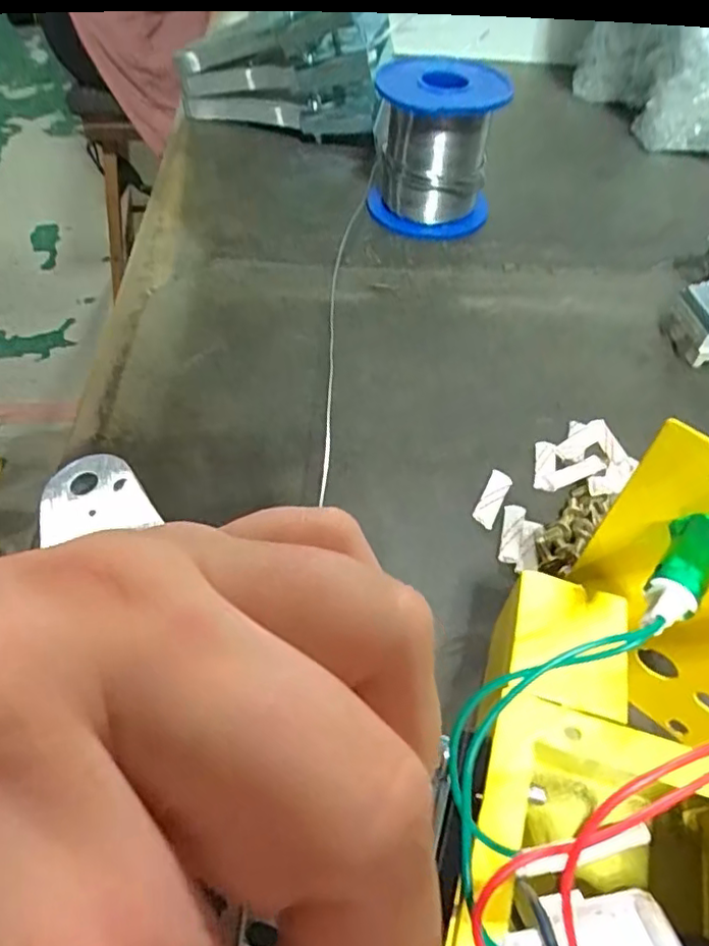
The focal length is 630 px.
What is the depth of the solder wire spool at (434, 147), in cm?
32.9
